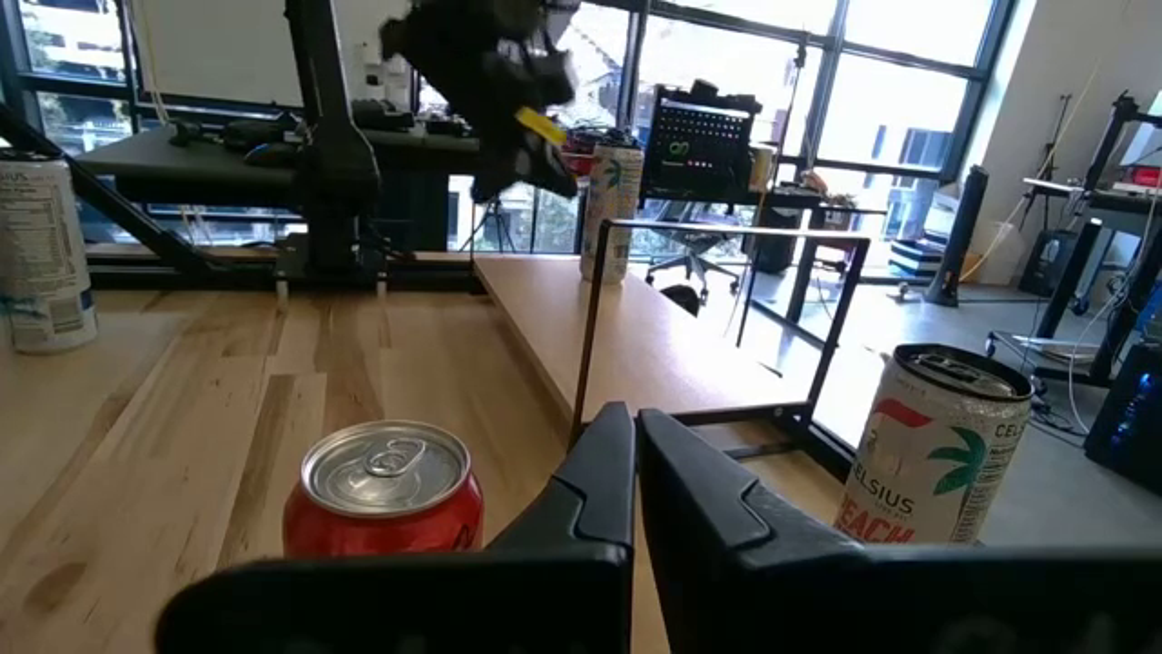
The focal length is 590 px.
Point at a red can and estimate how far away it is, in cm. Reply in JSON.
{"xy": [385, 498], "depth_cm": 18.0}
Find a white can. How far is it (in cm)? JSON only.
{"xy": [46, 293], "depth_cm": 45.8}
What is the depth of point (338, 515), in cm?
17.2
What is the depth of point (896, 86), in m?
4.18
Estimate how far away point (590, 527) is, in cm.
6.2
